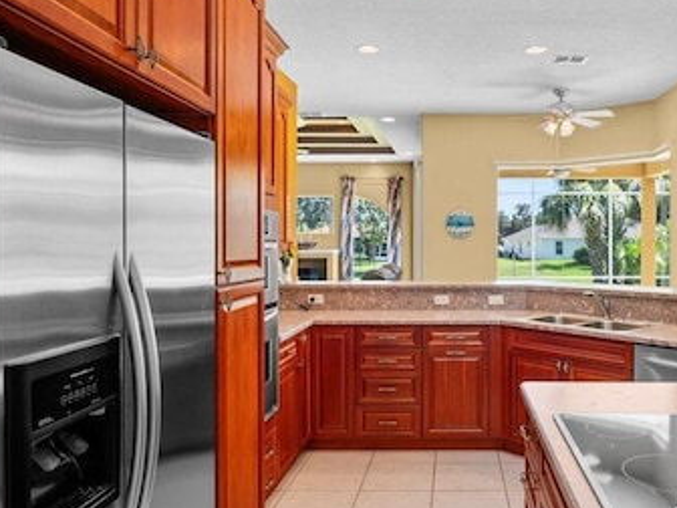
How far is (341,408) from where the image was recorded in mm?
4228

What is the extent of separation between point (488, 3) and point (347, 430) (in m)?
2.97

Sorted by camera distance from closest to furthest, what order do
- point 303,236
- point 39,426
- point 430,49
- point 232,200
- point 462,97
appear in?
1. point 39,426
2. point 232,200
3. point 430,49
4. point 462,97
5. point 303,236

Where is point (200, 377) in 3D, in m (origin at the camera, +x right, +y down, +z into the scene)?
(-0.39, 0.37, 1.93)

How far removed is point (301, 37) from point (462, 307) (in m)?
2.35

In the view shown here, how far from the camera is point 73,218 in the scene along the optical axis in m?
1.33

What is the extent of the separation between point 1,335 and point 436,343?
3240 mm

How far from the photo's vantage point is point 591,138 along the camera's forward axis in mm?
6474

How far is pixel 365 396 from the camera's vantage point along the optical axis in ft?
13.8

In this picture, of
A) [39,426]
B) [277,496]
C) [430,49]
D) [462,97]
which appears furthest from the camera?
[462,97]

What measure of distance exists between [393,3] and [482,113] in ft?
11.0

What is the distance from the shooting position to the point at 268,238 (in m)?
3.37

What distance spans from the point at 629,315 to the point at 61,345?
3.63 m

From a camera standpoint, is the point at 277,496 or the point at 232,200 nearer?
the point at 232,200

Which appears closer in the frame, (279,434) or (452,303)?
(279,434)

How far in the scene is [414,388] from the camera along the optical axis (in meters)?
4.15

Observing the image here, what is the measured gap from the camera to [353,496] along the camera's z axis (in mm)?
3461

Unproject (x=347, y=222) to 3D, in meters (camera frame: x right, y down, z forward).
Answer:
(0.25, -0.61, 11.89)

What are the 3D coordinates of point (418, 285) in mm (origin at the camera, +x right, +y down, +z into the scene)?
(647, 246, 4685)

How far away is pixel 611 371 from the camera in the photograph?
3.37 m

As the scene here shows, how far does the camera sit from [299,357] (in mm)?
4056

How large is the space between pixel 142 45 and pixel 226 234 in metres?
0.72

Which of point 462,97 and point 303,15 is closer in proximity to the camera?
point 303,15
